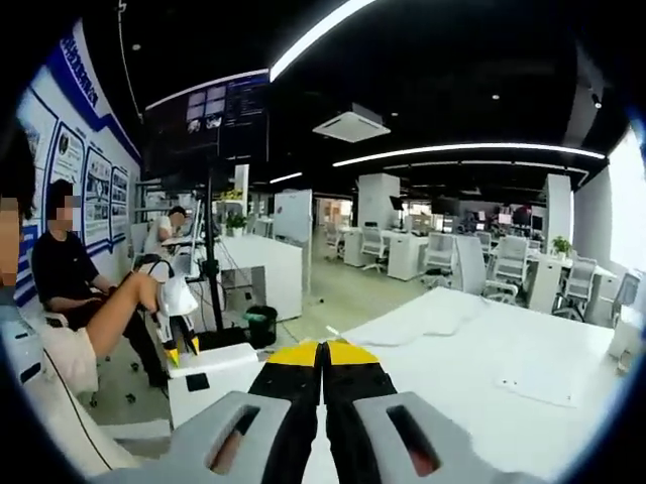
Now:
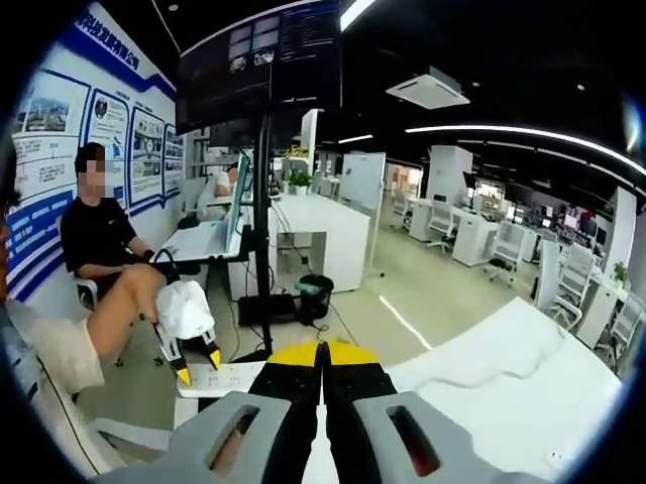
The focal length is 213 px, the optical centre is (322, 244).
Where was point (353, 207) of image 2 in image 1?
[287, 242]
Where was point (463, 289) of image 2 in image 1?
[402, 301]
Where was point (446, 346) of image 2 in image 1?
[369, 324]
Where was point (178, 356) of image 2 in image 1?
[170, 338]
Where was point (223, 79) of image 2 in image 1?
[182, 136]
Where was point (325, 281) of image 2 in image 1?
[269, 310]
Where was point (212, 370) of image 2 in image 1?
[193, 356]
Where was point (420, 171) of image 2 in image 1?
[351, 202]
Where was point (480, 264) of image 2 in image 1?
[417, 276]
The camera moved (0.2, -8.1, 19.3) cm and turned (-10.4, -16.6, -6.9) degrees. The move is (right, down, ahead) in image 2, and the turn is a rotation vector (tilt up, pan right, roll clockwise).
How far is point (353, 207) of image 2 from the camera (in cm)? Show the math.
Match in image 1: (287, 242)
Lens distortion: small
With the camera's turn undone = (287, 242) rotated by (10.4, 16.6, 6.9) degrees = (352, 202)
Parallax in y = 202 − 207 = -5 px, too small to triangulate
Estimated depth ≈ 248.4 cm
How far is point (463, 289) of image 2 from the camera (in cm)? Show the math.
Match in image 1: (402, 301)
Lens distortion: too large to triangulate
Estimated depth ≈ 214.3 cm
